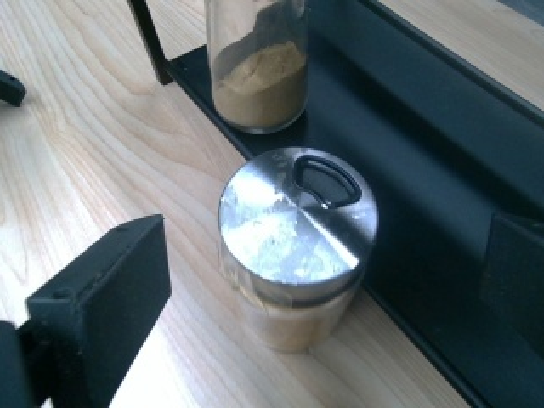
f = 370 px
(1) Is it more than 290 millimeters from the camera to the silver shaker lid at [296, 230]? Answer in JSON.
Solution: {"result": false}
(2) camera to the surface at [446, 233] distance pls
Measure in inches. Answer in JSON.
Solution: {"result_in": 9.0}
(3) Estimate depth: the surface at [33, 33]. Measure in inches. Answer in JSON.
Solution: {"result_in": 14.2}
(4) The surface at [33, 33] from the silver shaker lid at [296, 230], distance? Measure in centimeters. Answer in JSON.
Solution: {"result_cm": 37.4}
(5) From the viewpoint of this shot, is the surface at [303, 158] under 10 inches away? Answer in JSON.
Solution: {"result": true}
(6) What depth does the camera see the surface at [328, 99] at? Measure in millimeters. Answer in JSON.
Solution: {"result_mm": 291}
